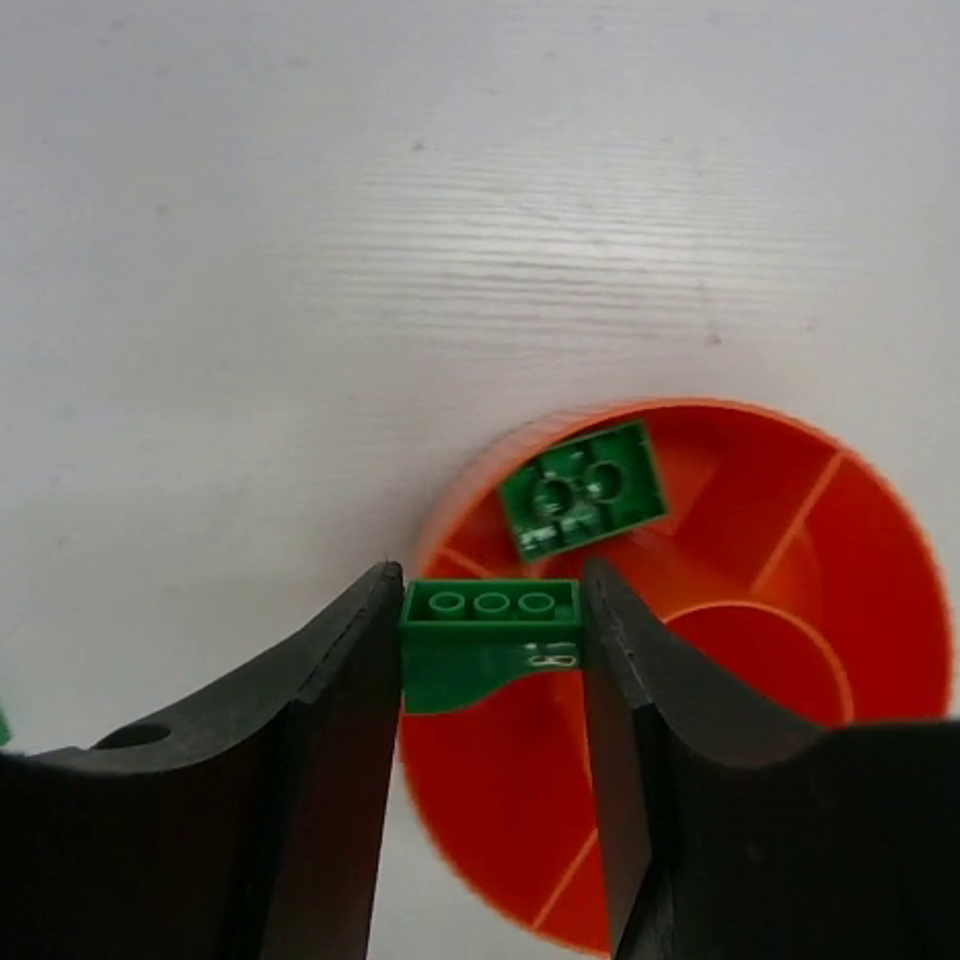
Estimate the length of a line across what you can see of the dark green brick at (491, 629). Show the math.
Actual size: about 1.9 cm
Opposite edges: (491, 580), (491, 693)
Size in the image = 693 - 580 = 113 px
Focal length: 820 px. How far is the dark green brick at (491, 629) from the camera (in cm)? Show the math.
Distance from the camera = focal length * actual size / size in the image = 820 * 1.9 / 113 = 13.8 cm
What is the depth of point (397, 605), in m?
0.134
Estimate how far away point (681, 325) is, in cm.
29.2
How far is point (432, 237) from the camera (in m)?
0.278
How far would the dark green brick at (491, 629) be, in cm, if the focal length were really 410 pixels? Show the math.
Distance from the camera = focal length * actual size / size in the image = 410 * 1.9 / 113 = 6.9 cm
